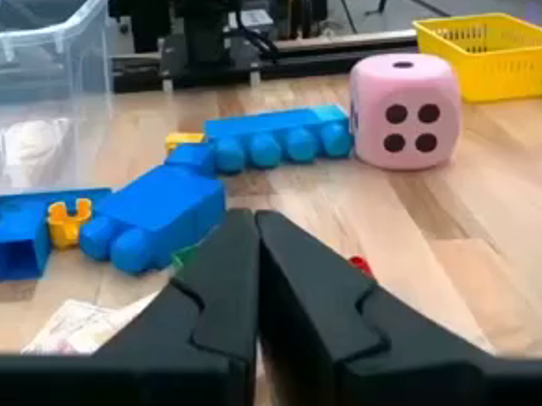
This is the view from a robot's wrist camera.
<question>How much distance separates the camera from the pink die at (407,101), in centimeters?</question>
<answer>Looks like 47.5 cm.</answer>
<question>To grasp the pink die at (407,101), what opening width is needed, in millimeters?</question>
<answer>Looks like 85 mm.</answer>
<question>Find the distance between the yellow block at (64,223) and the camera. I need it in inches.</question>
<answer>The depth is 17.0 in.</answer>
